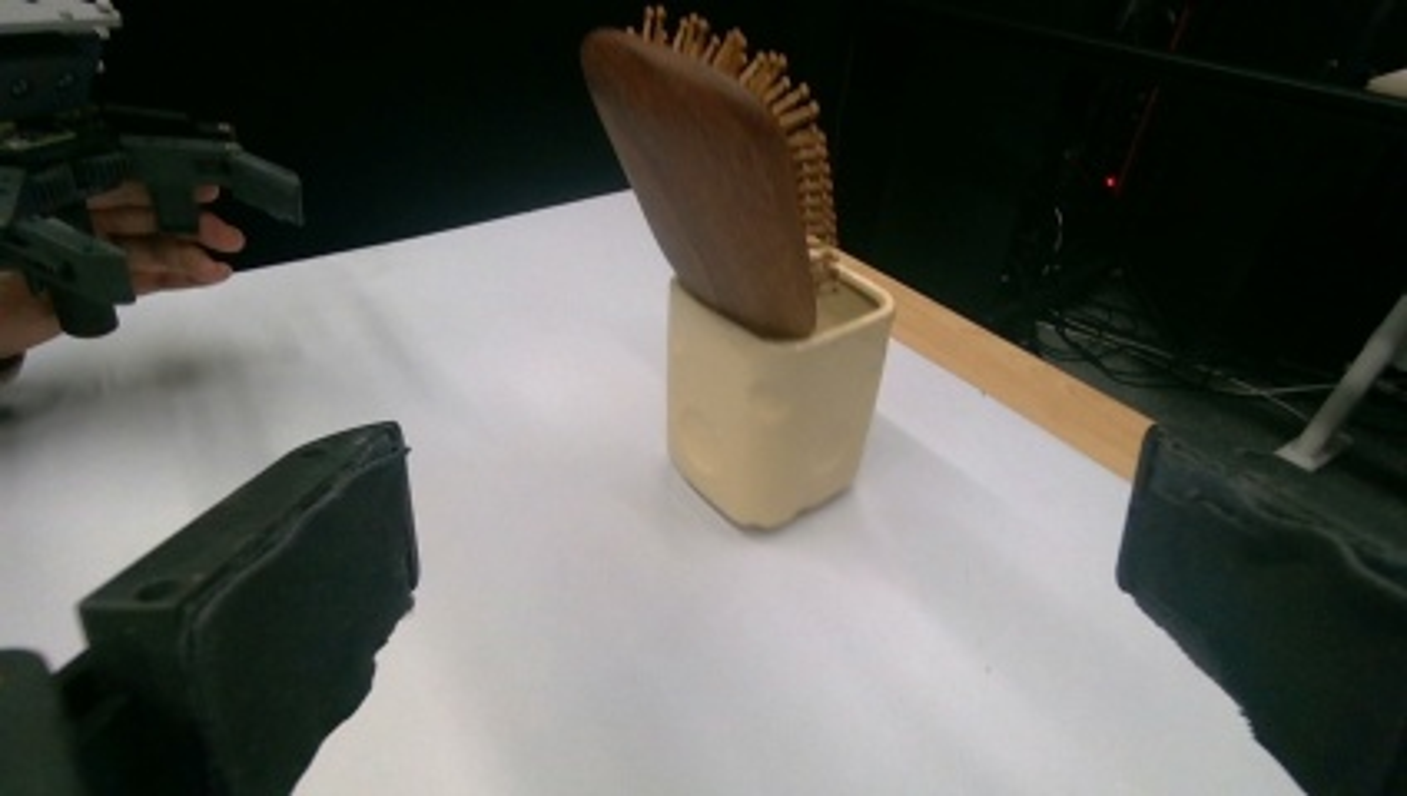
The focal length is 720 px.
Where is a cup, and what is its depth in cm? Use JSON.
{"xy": [771, 402], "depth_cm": 30.0}
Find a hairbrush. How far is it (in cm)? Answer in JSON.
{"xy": [705, 177], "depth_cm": 22.2}
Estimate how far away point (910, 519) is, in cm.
36.3
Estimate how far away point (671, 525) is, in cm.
35.4
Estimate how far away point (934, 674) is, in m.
0.294
